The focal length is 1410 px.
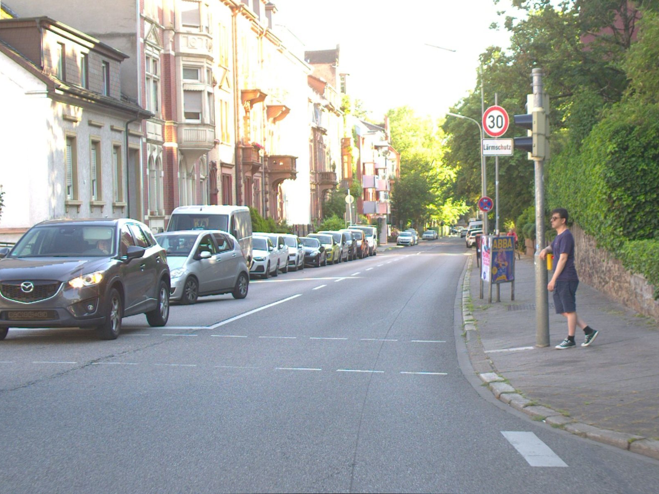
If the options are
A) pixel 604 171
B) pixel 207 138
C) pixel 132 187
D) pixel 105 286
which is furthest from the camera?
pixel 207 138

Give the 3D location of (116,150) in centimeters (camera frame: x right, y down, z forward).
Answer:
(-719, -326, 4770)

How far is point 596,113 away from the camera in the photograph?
29.2 m

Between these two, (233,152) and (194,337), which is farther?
(233,152)

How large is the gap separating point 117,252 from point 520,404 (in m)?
8.81

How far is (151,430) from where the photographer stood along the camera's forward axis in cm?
1060

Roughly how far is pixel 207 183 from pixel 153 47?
9.96 meters

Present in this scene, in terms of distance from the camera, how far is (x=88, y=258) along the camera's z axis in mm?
19155

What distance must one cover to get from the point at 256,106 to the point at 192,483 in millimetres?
68915

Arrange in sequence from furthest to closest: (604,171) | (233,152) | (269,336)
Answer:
(233,152) → (604,171) → (269,336)

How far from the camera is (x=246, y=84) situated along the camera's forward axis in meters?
73.4

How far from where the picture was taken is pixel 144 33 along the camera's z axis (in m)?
52.9

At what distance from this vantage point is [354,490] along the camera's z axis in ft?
27.4

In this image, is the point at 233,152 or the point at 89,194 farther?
the point at 233,152

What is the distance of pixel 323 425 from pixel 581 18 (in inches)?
979

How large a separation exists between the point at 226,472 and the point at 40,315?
9.79 meters

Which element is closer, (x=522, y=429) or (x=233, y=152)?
(x=522, y=429)

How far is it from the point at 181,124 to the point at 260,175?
18.8 m

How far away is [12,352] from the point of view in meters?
17.2

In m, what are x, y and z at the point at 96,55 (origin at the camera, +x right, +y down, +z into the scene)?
(-7.78, -6.36, 47.17)

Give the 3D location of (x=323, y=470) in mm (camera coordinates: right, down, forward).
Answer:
(-37, 1419, 9011)

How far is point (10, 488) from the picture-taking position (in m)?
8.22

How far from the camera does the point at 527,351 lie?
56.1ft
